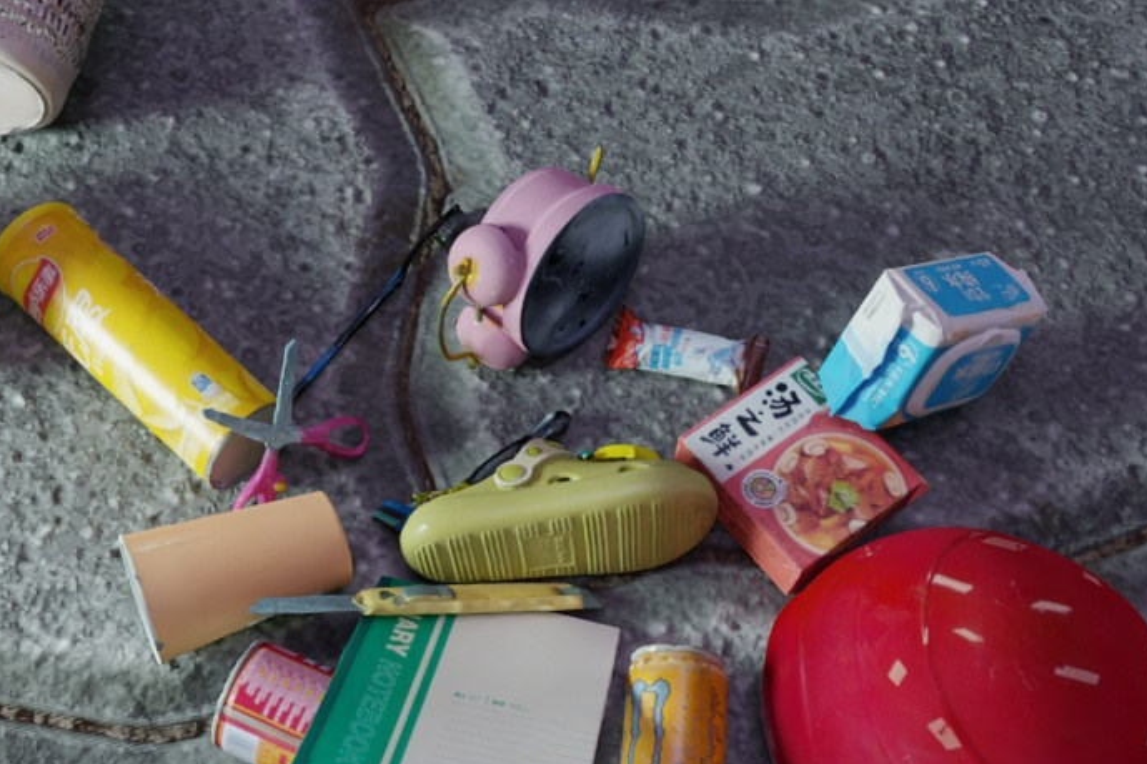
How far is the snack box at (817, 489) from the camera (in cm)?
94.9
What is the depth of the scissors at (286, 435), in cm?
92.2
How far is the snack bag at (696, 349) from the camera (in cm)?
99.5
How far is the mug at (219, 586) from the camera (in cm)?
89.5
